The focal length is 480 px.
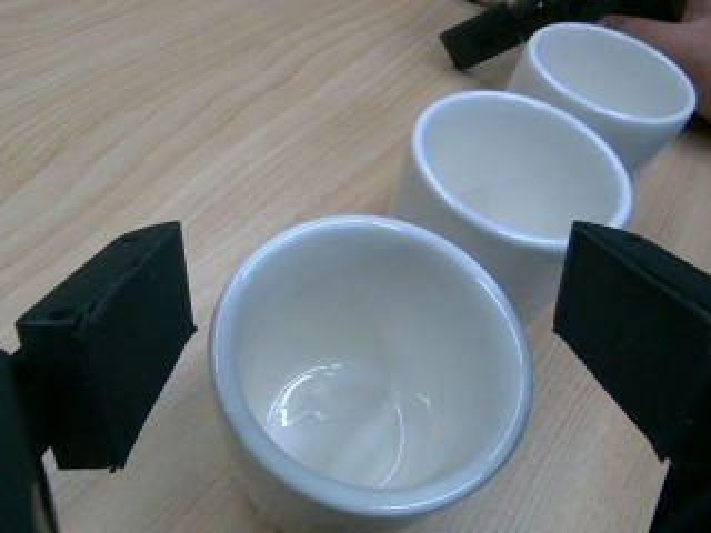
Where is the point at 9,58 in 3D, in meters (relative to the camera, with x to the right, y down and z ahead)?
(-0.170, -0.102, 0.232)

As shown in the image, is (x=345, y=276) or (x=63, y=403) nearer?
(x=63, y=403)

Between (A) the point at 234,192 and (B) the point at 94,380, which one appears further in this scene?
(A) the point at 234,192

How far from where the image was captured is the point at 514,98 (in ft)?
0.500

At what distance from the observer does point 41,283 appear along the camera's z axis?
0.165 meters

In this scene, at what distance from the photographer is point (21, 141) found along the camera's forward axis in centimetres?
20.2

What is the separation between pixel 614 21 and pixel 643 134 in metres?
0.135

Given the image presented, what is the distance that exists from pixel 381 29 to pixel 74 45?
0.174m

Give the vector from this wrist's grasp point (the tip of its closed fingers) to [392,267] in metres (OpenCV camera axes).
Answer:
(0.006, 0.005, 0.009)

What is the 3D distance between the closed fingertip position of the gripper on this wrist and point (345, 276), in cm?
1.5

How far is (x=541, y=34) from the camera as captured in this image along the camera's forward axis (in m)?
0.181

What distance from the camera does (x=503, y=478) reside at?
0.496 ft

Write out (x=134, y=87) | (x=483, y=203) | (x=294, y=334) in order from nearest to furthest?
(x=294, y=334)
(x=483, y=203)
(x=134, y=87)

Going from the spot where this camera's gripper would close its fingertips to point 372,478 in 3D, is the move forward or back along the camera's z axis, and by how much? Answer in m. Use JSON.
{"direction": "forward", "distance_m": 0.030}

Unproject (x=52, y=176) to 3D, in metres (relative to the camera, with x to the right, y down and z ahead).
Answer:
(-0.124, -0.037, 0.193)

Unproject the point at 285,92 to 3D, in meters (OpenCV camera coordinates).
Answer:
(-0.036, -0.090, 0.248)

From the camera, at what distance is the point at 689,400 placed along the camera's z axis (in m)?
0.071

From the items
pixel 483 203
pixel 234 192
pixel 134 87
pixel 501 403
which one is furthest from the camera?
pixel 134 87

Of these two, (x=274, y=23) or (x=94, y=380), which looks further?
(x=274, y=23)

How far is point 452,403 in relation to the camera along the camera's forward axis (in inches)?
4.81

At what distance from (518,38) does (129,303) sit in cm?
25.9

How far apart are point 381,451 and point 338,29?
9.83 inches

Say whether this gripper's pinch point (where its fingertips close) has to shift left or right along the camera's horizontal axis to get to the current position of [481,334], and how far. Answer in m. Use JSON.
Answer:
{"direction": "right", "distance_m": 0.026}

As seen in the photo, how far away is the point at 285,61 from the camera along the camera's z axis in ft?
0.870

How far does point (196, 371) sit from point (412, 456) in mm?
73

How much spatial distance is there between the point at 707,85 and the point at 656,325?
9.89 inches

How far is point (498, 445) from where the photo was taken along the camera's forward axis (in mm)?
91
